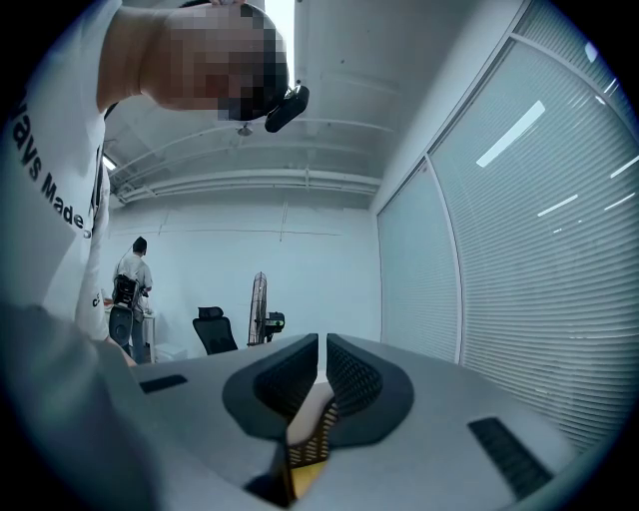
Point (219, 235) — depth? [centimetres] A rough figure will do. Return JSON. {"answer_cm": 220}
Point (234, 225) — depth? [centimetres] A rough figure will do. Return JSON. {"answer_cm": 227}
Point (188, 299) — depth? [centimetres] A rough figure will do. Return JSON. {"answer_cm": 188}
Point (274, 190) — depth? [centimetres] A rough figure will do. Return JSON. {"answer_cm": 252}
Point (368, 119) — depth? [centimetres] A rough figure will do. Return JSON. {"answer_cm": 183}
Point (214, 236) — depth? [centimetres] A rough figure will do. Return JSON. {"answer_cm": 219}
